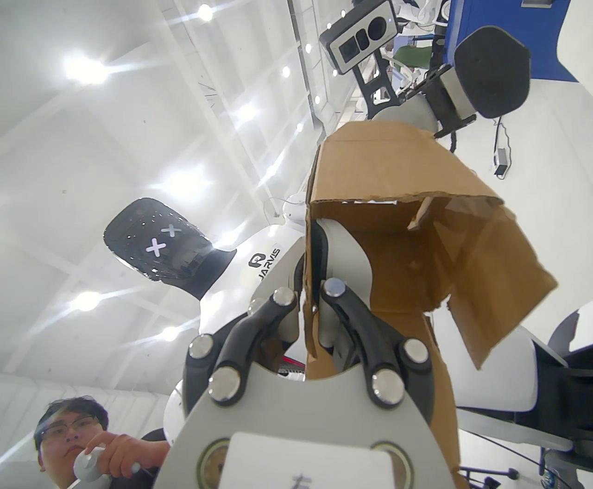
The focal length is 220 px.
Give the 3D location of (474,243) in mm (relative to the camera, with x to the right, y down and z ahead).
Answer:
(88, 5, 117)

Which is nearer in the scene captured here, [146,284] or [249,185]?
[146,284]

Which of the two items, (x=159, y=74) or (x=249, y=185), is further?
(x=249, y=185)

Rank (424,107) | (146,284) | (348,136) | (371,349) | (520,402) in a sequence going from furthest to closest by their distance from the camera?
(146,284) > (520,402) > (424,107) > (348,136) > (371,349)

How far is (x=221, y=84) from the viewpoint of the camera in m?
3.680

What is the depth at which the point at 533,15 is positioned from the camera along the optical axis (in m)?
0.744

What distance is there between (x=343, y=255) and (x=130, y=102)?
3995 mm

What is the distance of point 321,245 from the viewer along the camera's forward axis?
10.8 cm

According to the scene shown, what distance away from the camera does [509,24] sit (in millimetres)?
804

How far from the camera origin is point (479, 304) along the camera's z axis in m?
0.113

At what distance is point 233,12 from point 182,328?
5587 millimetres

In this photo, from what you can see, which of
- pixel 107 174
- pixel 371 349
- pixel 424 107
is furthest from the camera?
pixel 107 174

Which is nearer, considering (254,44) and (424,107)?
(424,107)

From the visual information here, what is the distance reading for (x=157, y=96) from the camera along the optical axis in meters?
2.981

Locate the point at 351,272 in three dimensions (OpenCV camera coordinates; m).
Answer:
(0.020, 0.016, 0.096)

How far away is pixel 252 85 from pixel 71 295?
14.619 ft

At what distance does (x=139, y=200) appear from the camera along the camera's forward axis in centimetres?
49.6

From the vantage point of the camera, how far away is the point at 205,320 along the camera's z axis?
420 millimetres

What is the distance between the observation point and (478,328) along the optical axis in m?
0.115

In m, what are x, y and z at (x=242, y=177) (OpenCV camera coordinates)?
(-1.246, -1.124, 4.334)

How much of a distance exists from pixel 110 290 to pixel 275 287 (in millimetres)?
4099

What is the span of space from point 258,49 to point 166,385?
645.5 centimetres

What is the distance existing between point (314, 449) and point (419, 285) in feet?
0.488
